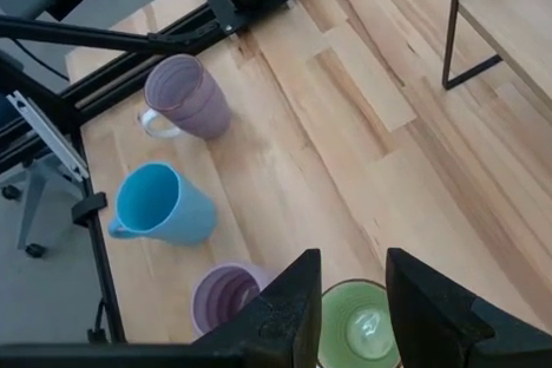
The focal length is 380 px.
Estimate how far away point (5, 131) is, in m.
0.664
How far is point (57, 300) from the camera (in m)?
1.544
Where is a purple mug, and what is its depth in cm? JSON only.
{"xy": [184, 94], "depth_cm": 50.9}
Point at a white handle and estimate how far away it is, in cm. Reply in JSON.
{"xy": [148, 117], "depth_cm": 50.0}
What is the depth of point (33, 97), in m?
0.579
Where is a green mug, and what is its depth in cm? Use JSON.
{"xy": [349, 295], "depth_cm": 35.9}
